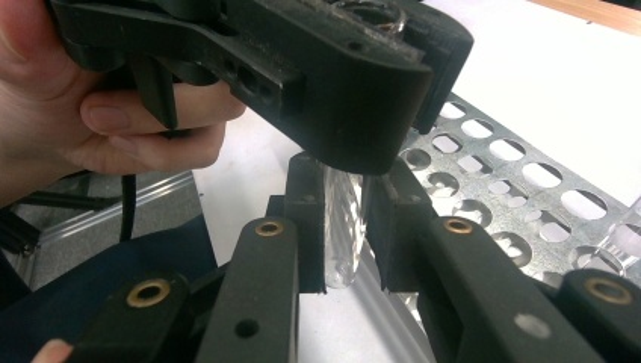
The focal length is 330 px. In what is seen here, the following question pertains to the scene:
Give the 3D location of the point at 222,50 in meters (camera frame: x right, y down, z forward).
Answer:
(-0.020, -0.027, 0.067)

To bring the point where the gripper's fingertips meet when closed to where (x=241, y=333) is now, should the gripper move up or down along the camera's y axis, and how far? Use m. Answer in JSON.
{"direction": "down", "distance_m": 0.016}

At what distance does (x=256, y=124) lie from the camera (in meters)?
0.364

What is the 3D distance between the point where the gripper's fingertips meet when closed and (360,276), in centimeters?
13.1

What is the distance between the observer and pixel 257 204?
0.941 feet

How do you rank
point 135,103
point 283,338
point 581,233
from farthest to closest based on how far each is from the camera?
1. point 581,233
2. point 135,103
3. point 283,338

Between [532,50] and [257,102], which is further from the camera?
[532,50]

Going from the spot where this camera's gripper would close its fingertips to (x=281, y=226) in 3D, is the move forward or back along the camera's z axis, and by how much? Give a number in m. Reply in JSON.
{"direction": "back", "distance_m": 0.040}

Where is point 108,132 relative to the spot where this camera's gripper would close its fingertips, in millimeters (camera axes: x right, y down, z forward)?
(-90, -25, 13)

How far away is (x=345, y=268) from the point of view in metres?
0.105

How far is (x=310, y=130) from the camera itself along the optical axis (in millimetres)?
67

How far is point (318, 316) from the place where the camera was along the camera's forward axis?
214 millimetres

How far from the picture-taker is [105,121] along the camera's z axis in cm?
12.2

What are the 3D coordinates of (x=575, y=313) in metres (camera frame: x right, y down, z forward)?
(0.045, 0.023, 0.057)

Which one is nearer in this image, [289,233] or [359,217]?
[289,233]

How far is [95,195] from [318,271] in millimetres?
1504

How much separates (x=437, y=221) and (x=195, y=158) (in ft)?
0.374

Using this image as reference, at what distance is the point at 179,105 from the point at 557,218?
175mm

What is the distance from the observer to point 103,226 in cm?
120.5

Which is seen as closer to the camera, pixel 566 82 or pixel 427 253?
pixel 427 253

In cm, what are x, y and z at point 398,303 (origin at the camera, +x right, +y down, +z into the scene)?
(5.0, 7.8, 21.1)

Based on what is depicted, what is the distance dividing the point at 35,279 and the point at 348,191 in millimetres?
1430

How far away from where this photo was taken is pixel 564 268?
0.138 meters

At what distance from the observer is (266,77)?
6.3 cm

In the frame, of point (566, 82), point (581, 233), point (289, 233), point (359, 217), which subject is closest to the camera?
point (289, 233)

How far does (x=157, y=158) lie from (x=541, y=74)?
37.9 cm
